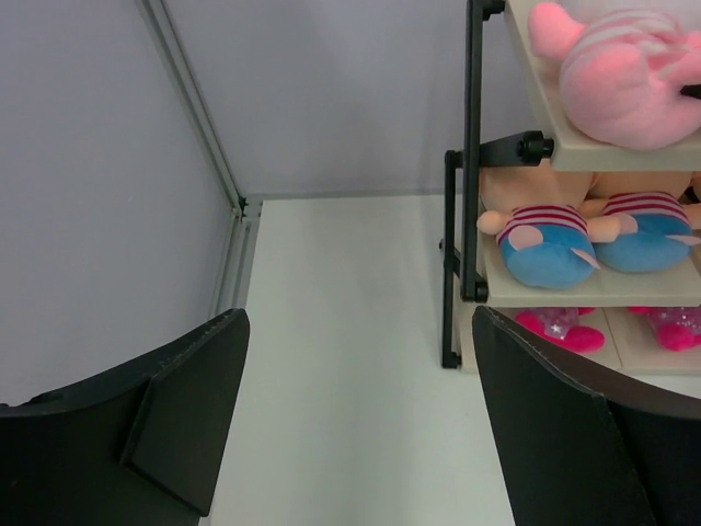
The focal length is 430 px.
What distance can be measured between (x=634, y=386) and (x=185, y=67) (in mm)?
723

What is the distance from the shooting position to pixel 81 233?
1.469ft

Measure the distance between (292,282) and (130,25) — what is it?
1.433ft

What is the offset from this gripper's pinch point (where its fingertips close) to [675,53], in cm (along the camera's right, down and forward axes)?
(18.3, -14.0, 9.5)

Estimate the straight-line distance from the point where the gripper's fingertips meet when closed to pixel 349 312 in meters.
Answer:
0.569

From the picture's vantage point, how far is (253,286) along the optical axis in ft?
2.481

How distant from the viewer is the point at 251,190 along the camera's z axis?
0.884 metres

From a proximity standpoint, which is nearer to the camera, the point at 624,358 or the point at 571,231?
the point at 571,231

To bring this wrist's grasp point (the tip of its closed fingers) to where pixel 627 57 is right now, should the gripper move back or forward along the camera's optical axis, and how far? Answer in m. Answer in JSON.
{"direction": "forward", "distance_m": 0.091}

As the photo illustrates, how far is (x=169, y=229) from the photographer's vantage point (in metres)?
0.635

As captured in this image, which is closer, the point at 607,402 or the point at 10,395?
the point at 607,402

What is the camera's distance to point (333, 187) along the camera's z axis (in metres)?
0.879

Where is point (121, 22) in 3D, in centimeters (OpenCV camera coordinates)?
(-28.9, -29.7, 52.1)

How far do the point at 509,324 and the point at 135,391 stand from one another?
94 millimetres

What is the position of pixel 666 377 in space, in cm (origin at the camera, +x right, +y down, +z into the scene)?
(45.7, 16.7, 62.2)

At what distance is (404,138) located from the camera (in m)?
0.776

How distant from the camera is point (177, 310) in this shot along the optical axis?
0.650 metres

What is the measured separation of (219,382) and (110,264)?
0.450 meters

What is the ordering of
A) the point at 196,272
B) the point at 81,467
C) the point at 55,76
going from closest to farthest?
1. the point at 81,467
2. the point at 55,76
3. the point at 196,272

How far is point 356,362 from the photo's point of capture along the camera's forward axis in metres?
0.666

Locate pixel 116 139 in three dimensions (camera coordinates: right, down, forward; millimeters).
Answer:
(-288, -149, 510)

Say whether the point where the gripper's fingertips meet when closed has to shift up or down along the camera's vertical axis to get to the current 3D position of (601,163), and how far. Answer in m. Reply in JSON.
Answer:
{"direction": "up", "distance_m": 0.089}

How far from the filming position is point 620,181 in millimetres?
452

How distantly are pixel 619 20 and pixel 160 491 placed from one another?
333mm

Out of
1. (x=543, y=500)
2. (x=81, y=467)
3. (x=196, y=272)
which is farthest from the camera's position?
(x=196, y=272)

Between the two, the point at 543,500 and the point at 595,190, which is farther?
the point at 595,190

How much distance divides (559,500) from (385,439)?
55.2 centimetres
